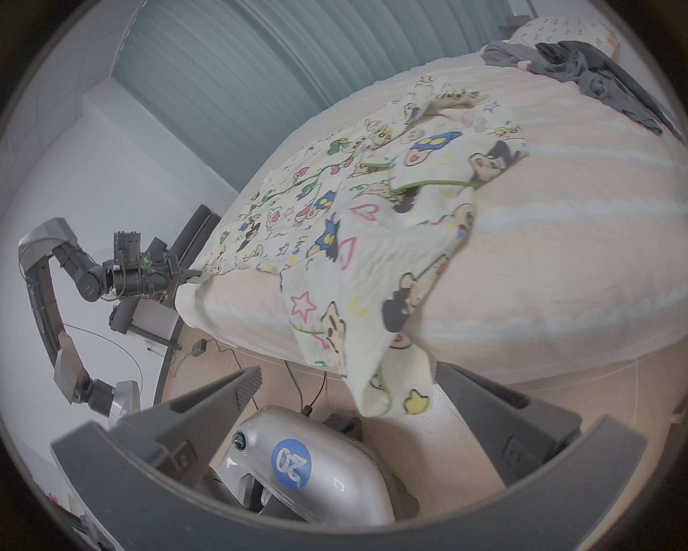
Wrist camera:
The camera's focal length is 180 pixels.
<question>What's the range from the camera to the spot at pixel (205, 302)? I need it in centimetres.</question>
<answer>around 32.9 cm</answer>
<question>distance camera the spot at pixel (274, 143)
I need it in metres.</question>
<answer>around 1.549 m</answer>
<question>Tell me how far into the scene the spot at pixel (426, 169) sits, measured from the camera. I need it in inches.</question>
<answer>around 5.2 in</answer>
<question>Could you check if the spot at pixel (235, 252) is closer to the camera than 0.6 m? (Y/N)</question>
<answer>Y</answer>
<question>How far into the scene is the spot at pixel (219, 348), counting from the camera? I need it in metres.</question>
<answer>around 1.045 m</answer>
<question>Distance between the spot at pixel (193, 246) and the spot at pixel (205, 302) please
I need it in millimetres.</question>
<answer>around 1955 mm</answer>
